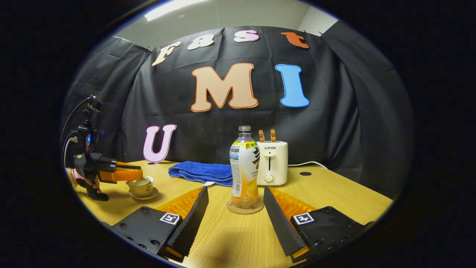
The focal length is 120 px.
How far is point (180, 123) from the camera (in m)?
0.598
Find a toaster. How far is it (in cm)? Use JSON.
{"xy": [272, 163], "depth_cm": 28.8}
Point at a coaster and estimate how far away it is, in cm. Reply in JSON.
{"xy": [245, 207], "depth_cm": 19.1}
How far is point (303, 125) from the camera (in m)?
0.487
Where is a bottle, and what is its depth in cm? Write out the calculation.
Position in the image: (244, 168)
Edge pixels: (231, 167), (258, 167)
Apparent span = 258 − 231 = 27 px
Real span ≈ 4.5 cm
Distance from the camera = focal length × real span / apparent span = 120 × 4.5 / 27 = 20.0 cm
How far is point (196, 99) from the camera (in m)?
0.560
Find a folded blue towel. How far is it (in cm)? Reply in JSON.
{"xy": [202, 173], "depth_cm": 36.9}
